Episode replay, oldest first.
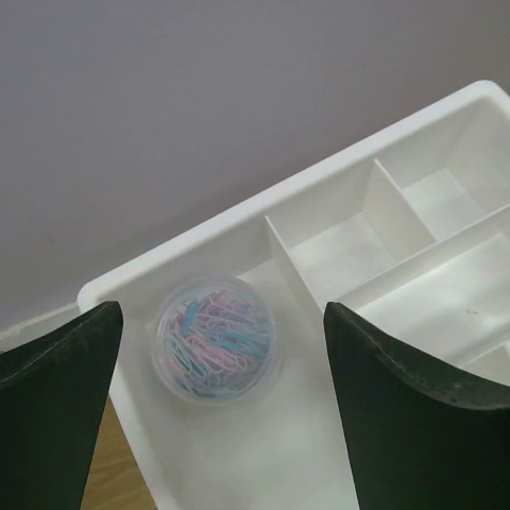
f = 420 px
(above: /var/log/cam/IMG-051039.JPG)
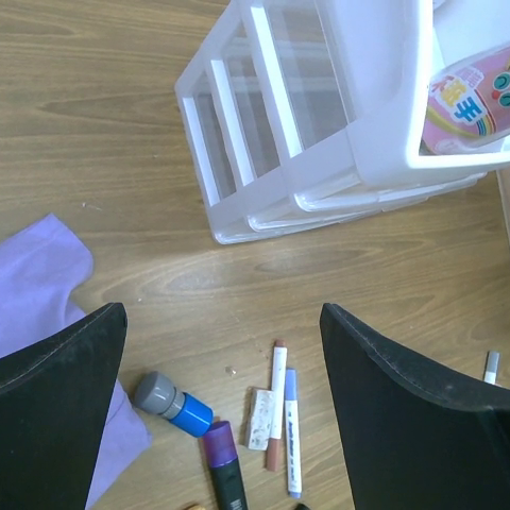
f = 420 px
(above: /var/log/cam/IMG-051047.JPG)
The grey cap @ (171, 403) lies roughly 8.5 in from the fingertips.
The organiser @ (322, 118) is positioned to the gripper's right.
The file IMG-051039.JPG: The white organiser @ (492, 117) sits 8.2 in from the camera.
